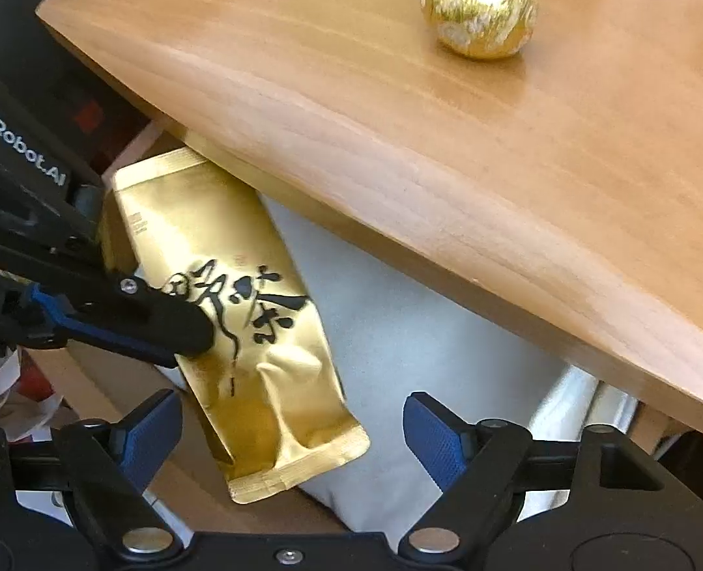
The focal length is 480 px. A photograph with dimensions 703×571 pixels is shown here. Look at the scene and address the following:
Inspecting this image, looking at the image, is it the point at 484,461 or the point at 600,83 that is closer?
the point at 484,461

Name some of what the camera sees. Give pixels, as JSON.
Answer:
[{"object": "gold foil ball", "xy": [480, 4]}]

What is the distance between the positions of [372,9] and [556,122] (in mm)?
81

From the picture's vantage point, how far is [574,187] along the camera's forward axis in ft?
0.422

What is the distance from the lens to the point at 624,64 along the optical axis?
0.469 feet

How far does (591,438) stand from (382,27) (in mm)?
147

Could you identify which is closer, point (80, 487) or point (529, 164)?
point (80, 487)

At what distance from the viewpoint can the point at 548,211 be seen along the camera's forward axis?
0.415 feet

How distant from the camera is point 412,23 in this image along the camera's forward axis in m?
0.158

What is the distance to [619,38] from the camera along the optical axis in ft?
0.484

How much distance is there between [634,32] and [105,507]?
0.709 feet

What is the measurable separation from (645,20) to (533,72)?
7.1 centimetres

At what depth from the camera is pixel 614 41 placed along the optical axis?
147 millimetres

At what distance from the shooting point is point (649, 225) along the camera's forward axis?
12.2 centimetres

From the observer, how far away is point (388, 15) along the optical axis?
0.161m

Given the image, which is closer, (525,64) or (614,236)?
(614,236)

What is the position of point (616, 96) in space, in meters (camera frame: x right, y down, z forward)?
(0.091, -0.062, 0.138)

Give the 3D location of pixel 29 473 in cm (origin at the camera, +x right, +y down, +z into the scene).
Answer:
(-5.8, 3.6, 7.1)
